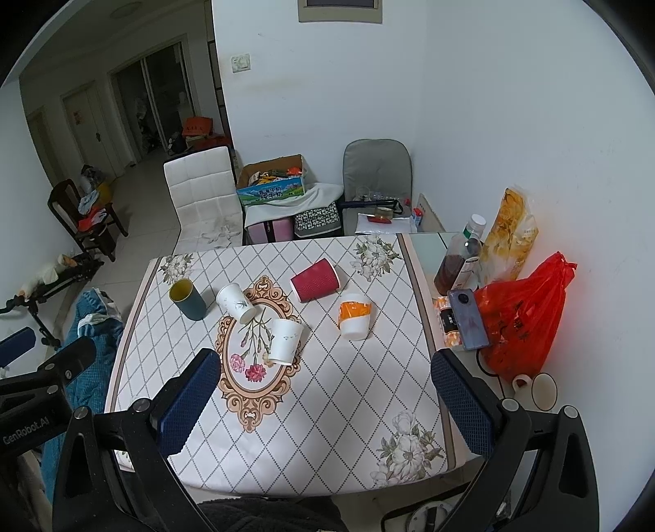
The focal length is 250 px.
Find the red cup and give the pixel. (316, 282)
Where in the image can you see a white paper cup? (236, 303)
What's the distance from my viewpoint to the point at (125, 230) in mm? 2114
Identify the one closer to the camera: the phone or the point at (259, 100). phone
From this vantage point, how far off is the bottle in mm? 584
